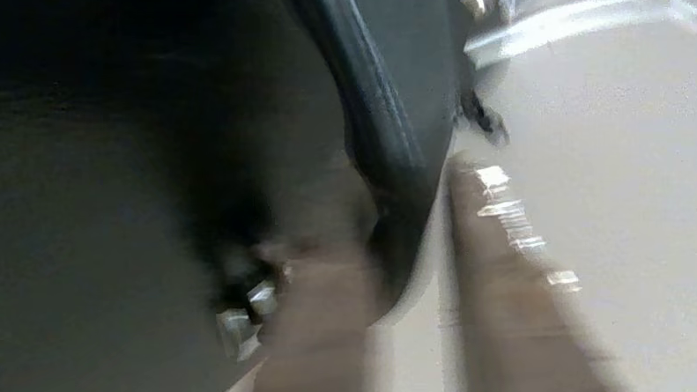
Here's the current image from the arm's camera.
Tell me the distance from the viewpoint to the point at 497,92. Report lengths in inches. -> 19 in
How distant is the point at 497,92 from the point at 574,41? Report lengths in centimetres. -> 7 cm
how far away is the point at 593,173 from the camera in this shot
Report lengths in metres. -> 0.43 m
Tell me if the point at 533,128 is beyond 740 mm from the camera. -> Nope
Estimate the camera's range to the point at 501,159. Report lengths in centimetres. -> 45 cm
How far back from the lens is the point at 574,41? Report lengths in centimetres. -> 46 cm
